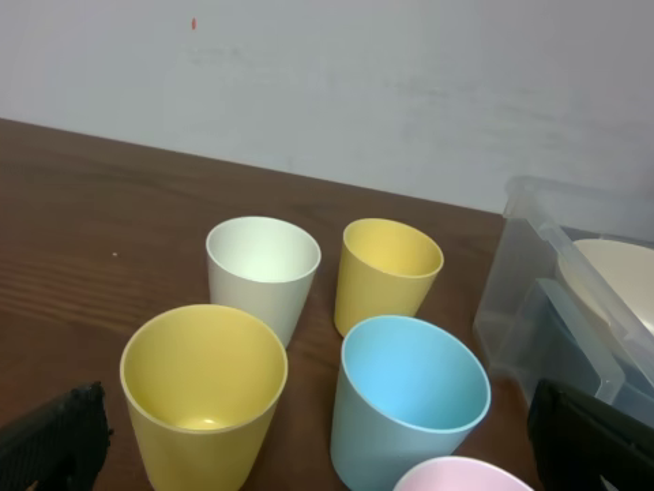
Estimate depth: the spot at (47, 250). Answer in cm. Format: JSON

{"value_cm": 37.7}

In terms of distance from the camera, does the spot at (89, 291) exceed the spot at (350, 47)? Format: JSON

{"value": false}

Determine the distance from the spot at (350, 47) to the spot at (307, 377). Answer in cm. Format: JSON

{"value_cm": 37.7}

